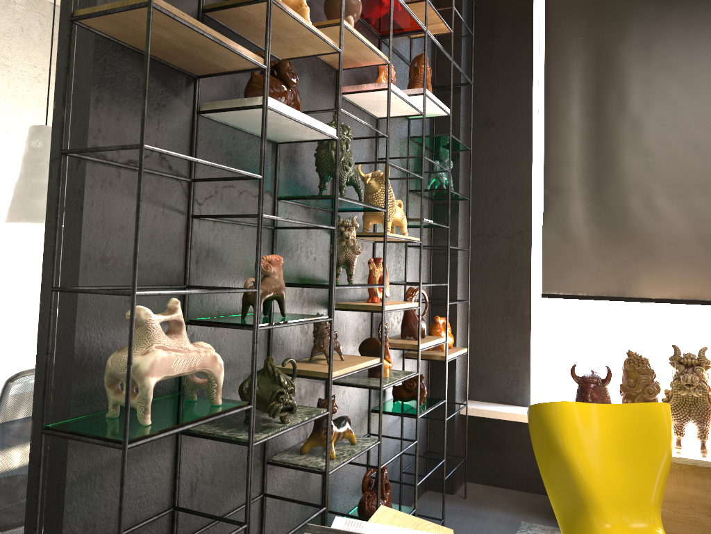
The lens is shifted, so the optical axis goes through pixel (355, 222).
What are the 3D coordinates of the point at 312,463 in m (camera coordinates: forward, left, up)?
(2.31, 0.16, -0.90)

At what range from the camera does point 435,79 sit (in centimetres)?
429

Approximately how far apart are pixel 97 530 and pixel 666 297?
3.49m

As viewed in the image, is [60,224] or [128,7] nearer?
[128,7]

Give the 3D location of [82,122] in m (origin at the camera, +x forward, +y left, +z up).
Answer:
(1.61, 0.72, 0.26)

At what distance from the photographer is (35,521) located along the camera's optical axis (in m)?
1.44

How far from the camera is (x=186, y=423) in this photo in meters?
1.54

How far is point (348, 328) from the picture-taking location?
3.02m

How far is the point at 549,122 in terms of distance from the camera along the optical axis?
427 centimetres

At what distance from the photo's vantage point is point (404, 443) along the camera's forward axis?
12.2 ft

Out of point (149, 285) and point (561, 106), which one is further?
point (561, 106)

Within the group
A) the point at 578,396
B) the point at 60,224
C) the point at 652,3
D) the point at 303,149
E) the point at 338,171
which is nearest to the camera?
the point at 60,224

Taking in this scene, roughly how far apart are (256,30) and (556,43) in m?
2.82

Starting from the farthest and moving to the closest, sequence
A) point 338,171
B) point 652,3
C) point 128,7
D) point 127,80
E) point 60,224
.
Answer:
point 652,3, point 338,171, point 127,80, point 60,224, point 128,7

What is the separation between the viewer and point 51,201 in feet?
5.16

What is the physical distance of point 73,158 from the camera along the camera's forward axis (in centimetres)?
161

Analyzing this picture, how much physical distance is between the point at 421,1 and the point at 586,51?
4.99 ft

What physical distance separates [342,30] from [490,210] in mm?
2356

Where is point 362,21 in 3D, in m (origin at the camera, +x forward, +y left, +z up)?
(3.17, -0.04, 1.03)

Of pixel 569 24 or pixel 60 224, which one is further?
pixel 569 24

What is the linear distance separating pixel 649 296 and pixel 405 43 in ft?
7.28

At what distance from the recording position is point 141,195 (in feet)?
4.58

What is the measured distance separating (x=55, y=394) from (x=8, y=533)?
324 mm
